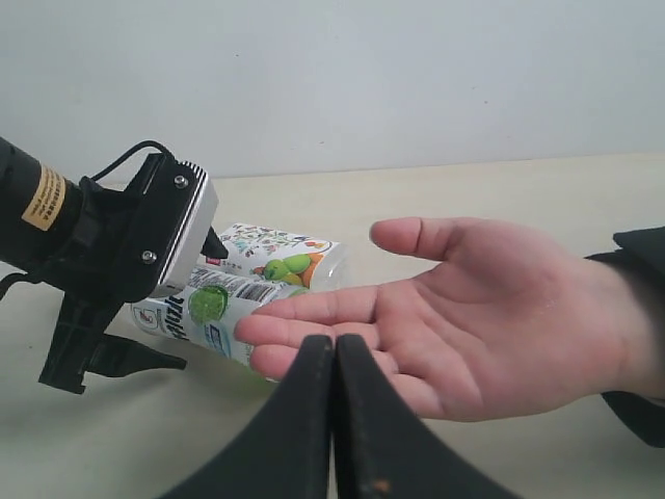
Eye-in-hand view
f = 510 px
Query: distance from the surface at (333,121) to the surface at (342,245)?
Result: About 29.0 centimeters
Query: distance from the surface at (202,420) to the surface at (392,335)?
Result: About 21.2 centimeters
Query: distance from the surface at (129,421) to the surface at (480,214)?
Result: About 38.9 centimeters
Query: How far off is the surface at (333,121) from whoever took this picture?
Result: About 64.9 centimeters
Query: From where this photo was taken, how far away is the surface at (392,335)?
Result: About 21.7 centimeters
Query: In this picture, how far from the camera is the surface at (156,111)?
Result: About 66.6 centimeters
